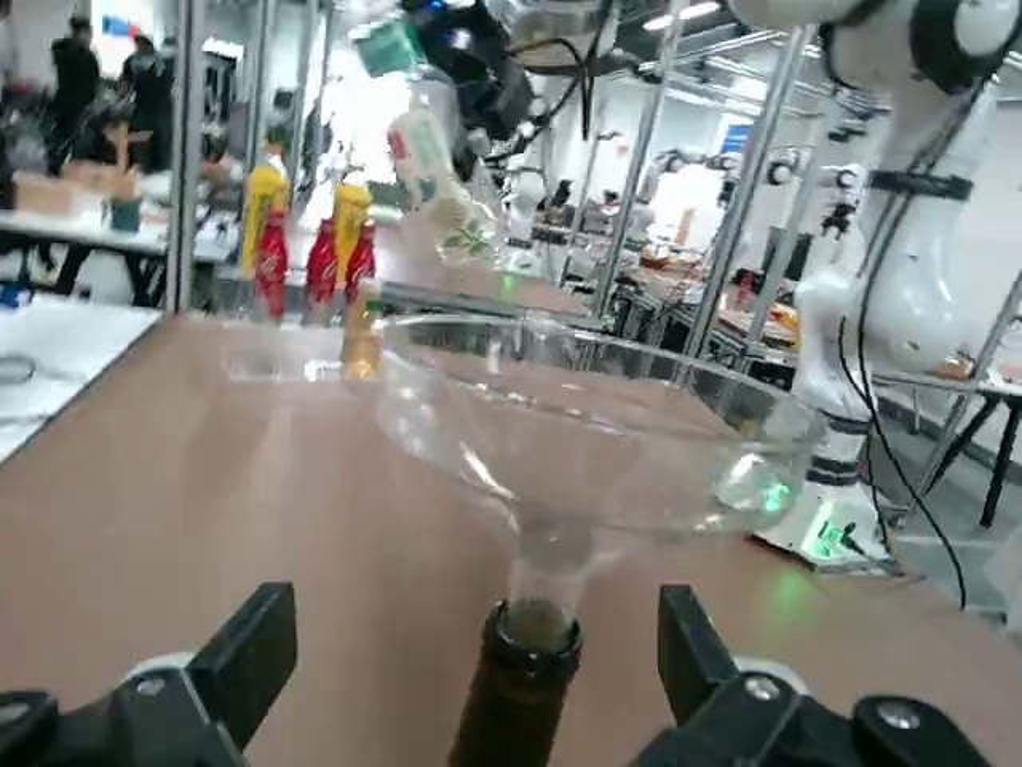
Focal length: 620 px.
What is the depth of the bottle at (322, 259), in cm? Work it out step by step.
True size ≈ 18.8 cm
Opposite edges: (319, 325), (324, 219)
Size in pixels = √((324 − 319)² + (325 − 219)²) = 106 px
Distance from the camera = focal length × true size / size in pixels = 620 × 18.8 / 106 = 110.0 cm
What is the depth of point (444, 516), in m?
0.78
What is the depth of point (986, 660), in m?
0.73
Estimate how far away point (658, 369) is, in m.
0.22
